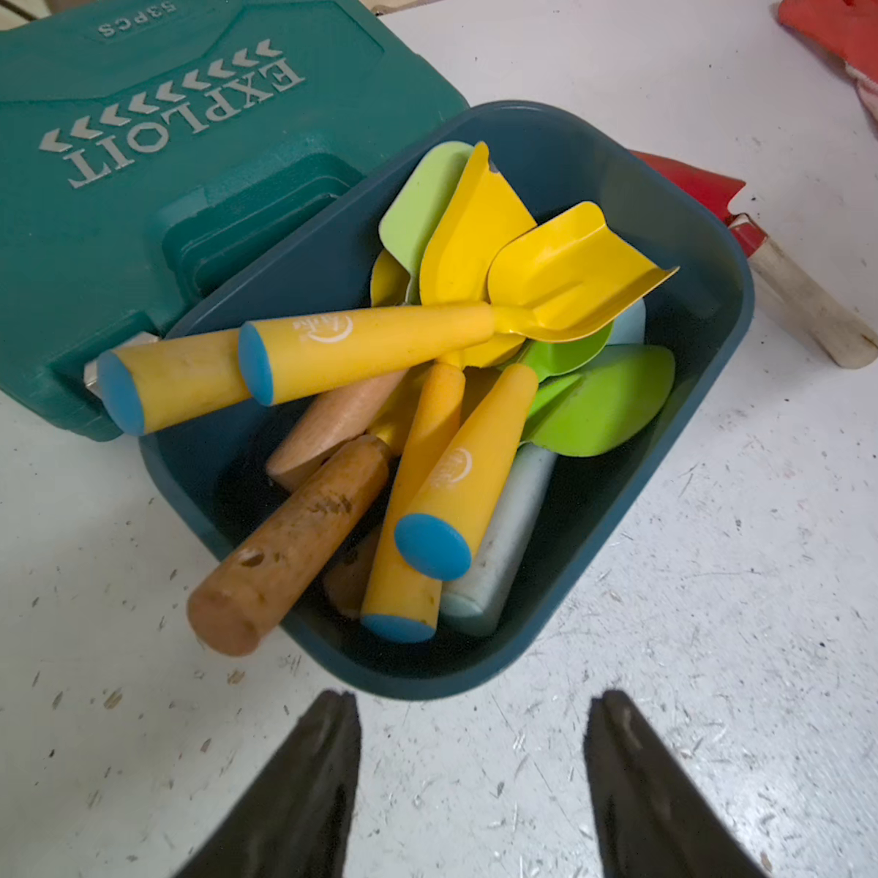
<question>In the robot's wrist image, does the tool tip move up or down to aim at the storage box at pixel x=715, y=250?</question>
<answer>up</answer>
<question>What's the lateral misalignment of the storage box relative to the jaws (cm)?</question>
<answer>right 11.4</answer>
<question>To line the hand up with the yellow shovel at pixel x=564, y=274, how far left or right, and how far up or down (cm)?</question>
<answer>right 4.6; up 4.4</answer>
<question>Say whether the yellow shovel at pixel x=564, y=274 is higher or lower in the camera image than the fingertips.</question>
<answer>higher</answer>
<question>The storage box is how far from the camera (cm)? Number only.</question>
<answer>23.2</answer>
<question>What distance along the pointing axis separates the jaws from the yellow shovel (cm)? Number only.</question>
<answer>20.0</answer>
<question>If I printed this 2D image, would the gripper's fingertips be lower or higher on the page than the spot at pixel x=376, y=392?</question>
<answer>lower</answer>
